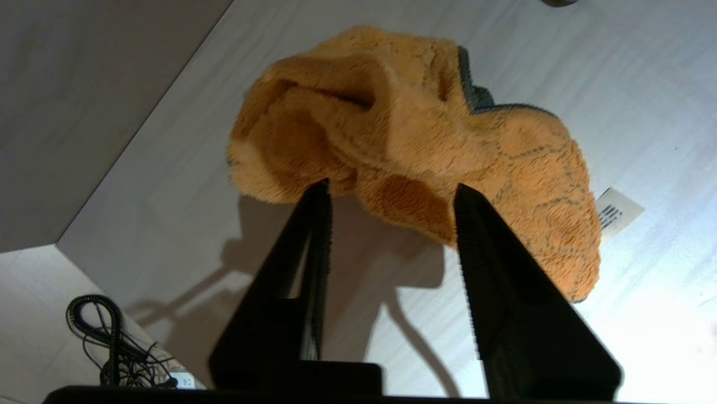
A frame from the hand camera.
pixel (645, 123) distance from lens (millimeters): 203
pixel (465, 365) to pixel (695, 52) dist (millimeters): 218
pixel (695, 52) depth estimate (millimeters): 198
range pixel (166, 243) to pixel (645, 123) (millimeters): 302
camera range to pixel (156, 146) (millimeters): 242
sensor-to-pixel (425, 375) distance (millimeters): 229
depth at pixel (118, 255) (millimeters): 250
